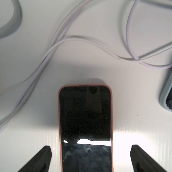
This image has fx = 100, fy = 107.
If the gripper moves 0.019 m in the direction it points, is it still short of the pink-cased phone at column 85, row 119, or not? Answer yes or no.
Answer: Yes.
